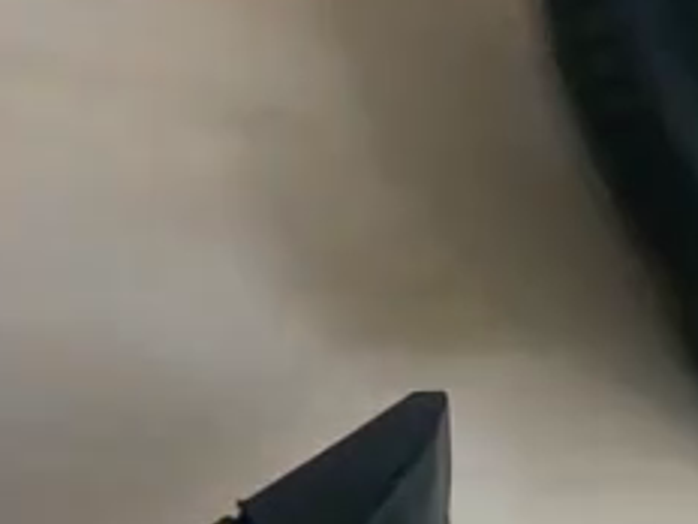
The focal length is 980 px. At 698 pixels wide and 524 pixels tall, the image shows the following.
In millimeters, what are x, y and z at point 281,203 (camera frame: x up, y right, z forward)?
(8, -9, 141)

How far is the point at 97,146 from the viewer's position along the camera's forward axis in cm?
13.0

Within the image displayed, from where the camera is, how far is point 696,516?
179 millimetres

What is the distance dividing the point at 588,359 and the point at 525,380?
15mm

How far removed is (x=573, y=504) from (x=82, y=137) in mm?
97

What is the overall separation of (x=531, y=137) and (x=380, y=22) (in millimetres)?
33

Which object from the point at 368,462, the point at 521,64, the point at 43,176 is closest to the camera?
the point at 368,462

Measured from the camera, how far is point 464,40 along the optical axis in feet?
0.52

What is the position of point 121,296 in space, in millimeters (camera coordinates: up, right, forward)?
(-4, -27, 130)

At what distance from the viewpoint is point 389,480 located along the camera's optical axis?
0.271 ft

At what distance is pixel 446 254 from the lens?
0.15 m

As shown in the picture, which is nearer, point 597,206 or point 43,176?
point 43,176

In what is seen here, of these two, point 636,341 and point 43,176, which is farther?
point 636,341

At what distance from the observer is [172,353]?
133 millimetres

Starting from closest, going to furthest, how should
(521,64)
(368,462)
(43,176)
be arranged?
(368,462) → (43,176) → (521,64)

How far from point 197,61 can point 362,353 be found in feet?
0.15

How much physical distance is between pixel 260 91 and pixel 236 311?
0.101 ft

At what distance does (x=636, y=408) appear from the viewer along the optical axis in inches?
6.82

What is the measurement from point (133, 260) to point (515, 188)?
0.06 m

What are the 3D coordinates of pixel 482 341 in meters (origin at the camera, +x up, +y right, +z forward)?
(-0.013, 0.022, 0.157)

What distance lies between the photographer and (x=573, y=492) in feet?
0.54

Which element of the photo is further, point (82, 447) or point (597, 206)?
point (597, 206)

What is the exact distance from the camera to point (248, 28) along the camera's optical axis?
14.1 centimetres
